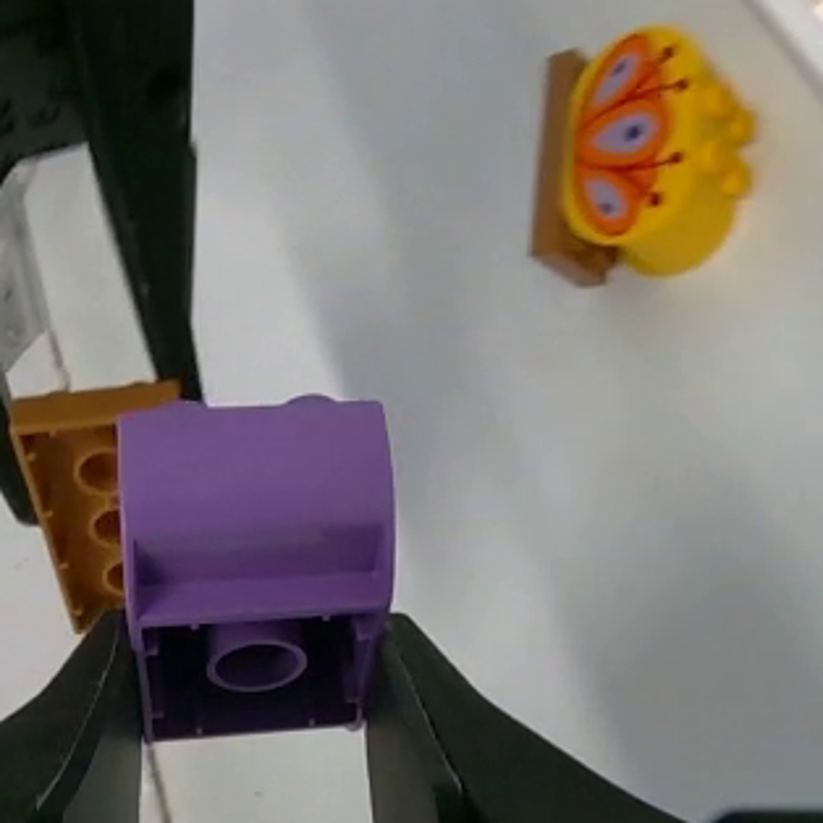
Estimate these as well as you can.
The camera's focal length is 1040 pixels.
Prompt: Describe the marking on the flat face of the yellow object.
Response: It has orange, wing-like shapes with pale centres and dark dots, resembling butterflies.

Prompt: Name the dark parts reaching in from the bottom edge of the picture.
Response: Gripper fingers

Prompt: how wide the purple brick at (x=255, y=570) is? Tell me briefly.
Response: I'd put it at 0.031 m.

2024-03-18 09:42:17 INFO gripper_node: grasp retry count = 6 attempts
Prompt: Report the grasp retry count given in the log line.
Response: 6 attempts

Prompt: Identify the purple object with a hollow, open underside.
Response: It is a plastic toy building brick.

